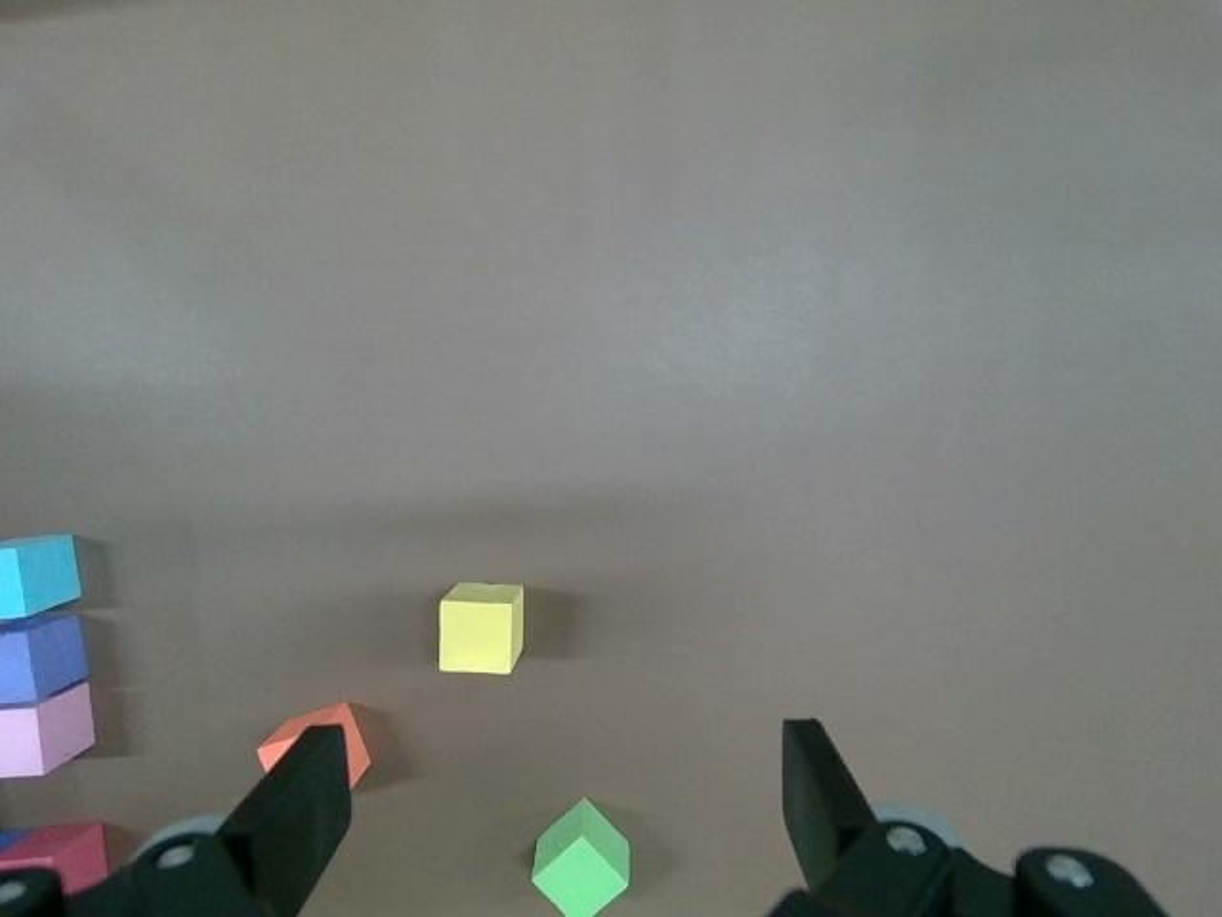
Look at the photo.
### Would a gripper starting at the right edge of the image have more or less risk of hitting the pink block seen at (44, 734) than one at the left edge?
less

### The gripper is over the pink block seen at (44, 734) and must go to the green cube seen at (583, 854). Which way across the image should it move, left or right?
right

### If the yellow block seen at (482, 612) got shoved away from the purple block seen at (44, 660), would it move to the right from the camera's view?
yes

